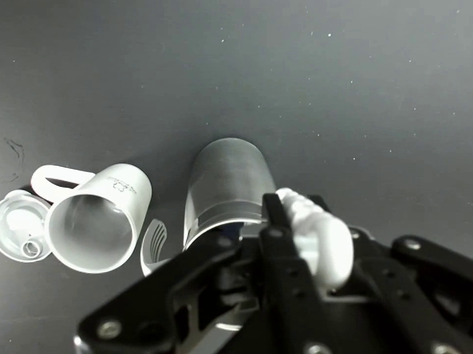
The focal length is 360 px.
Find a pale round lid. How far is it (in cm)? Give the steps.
Position in the image: (17, 214)
Edge pixels: (18, 189), (20, 261)
Apparent size = √((20 − 18)² + (261 − 189)²) = 72 px
True size ≈ 9.3 cm
Distance = focal length × true size / apparent size = 360 × 9.3 / 72 = 46.5 cm
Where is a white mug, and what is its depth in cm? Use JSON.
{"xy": [96, 214], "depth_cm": 43.0}
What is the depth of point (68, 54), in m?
0.408
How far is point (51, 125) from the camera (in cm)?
43.2
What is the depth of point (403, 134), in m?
0.448
